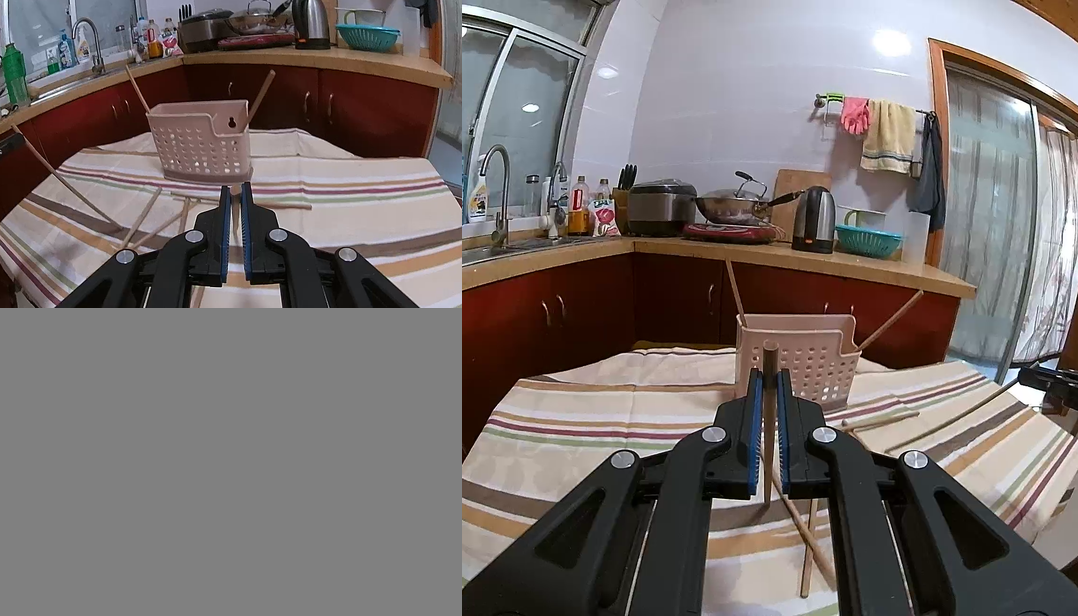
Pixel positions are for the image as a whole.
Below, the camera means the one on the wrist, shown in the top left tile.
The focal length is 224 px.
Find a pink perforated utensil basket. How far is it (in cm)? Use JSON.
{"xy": [204, 147], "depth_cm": 38.6}
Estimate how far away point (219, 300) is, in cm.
21.1
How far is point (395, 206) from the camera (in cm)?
29.3
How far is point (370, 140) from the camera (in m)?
0.600
